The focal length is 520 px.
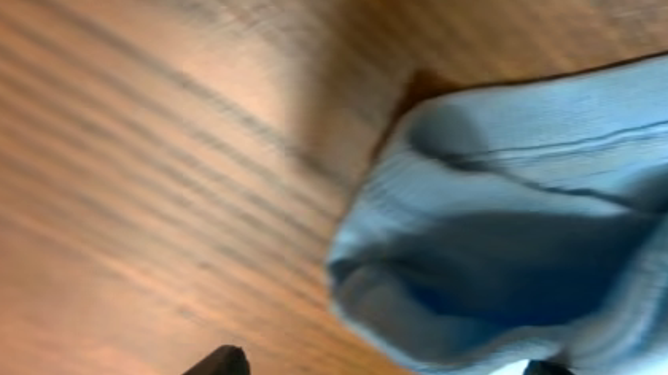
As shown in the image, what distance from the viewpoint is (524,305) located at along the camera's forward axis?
0.369 feet

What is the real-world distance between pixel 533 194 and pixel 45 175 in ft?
0.357

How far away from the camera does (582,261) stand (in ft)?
0.349

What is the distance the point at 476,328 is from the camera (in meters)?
0.113

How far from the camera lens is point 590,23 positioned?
0.082 metres

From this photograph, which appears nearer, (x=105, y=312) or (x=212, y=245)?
(x=212, y=245)

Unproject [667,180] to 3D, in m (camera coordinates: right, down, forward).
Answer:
(0.065, -0.001, 0.094)

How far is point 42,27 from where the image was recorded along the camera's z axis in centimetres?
10.0

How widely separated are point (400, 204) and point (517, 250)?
0.092 ft

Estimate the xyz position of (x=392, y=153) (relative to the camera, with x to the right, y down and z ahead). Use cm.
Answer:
(1.2, -0.7, 10.1)

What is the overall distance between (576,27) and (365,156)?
0.046 m

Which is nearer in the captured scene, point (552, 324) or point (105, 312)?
point (552, 324)

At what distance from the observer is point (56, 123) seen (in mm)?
114

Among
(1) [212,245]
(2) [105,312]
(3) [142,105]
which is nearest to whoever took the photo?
(3) [142,105]

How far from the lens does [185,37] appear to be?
0.096 m

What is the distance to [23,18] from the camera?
9.9 centimetres

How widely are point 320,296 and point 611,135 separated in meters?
0.082

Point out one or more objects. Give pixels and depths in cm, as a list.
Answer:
- bunched blue hem (514, 255): 10.9 cm
